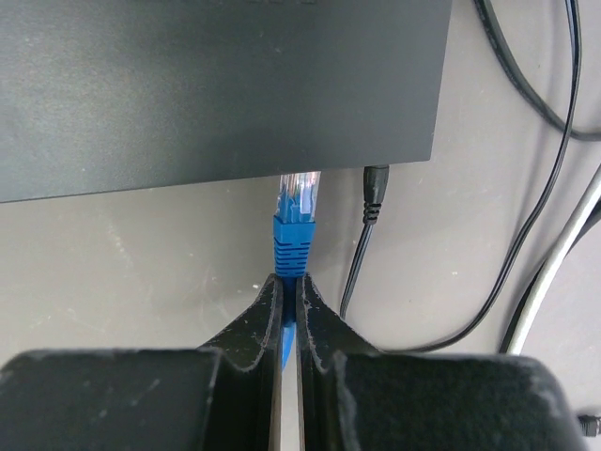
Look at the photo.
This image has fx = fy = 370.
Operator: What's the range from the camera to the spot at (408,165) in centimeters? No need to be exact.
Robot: 15 centimetres or so.
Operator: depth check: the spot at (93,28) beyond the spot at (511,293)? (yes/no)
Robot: No.
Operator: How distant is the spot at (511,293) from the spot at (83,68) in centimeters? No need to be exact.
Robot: They're about 22 centimetres apart.
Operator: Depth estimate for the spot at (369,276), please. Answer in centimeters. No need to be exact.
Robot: About 17 centimetres.
